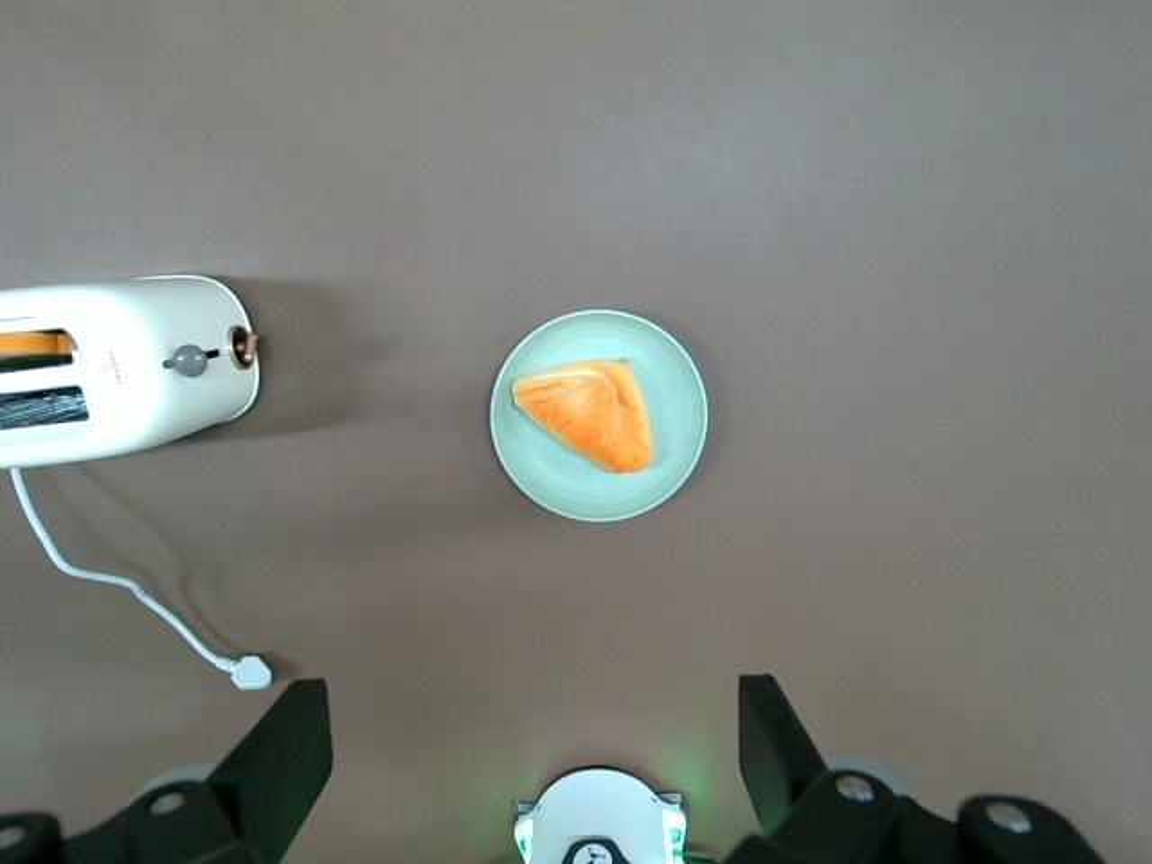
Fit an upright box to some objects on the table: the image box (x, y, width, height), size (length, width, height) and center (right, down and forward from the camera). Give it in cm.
- light green plate: [490, 310, 217, 212], [19.6, 19.4, 1.8], [2.1, -1.4, 65.2] cm

